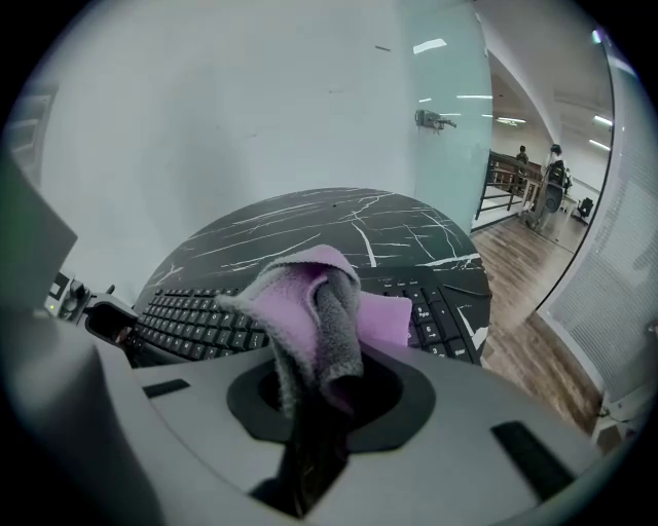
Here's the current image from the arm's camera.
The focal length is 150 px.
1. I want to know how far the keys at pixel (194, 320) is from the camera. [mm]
Approx. 140 mm.
